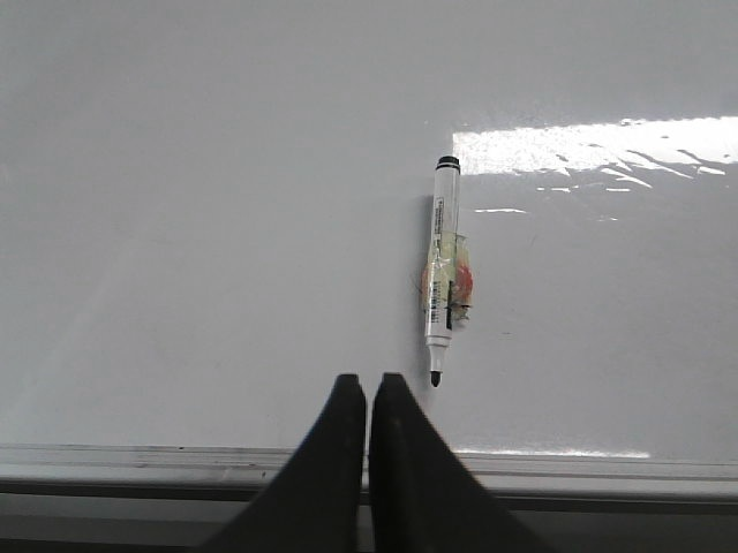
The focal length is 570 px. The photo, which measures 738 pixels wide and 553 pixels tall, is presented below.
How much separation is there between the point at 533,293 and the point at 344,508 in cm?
29.2

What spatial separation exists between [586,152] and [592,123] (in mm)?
24

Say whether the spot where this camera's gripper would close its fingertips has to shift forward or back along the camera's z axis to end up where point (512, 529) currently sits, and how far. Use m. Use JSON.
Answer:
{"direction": "back", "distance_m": 0.050}

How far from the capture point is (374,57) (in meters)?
0.419

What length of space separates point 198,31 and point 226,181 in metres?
0.136

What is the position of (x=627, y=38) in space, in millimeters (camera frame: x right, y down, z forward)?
(186, -155, 415)

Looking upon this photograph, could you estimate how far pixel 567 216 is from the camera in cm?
36.1

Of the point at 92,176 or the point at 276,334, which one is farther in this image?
the point at 92,176

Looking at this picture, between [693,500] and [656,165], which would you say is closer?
[693,500]

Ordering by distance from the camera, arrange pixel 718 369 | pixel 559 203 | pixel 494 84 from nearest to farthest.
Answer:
pixel 718 369, pixel 559 203, pixel 494 84

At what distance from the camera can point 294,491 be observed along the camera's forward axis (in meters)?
0.072

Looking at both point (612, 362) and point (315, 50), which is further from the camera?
point (315, 50)

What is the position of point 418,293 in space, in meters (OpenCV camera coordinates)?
(0.029, 0.024, 0.345)

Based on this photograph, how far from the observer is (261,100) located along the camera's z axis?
1.333 ft

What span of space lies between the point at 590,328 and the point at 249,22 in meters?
0.329

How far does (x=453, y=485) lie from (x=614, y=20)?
43.4 cm

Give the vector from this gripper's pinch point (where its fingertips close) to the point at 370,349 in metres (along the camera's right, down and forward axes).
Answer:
(0.001, 0.023, 0.216)

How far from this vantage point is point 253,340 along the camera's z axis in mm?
337

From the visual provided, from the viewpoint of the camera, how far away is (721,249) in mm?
349

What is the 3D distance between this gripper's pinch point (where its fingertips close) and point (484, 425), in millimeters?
219

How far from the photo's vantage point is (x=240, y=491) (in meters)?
0.305

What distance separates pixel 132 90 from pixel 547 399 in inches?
13.78

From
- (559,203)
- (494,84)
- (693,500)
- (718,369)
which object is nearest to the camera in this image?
(693,500)

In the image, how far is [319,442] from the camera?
0.086 m

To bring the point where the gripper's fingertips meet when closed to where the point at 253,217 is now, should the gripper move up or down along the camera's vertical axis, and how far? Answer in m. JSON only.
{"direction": "up", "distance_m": 0.057}

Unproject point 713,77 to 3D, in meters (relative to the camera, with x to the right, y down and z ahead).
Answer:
(0.238, -0.122, 0.397)

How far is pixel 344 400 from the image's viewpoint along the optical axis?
0.328ft
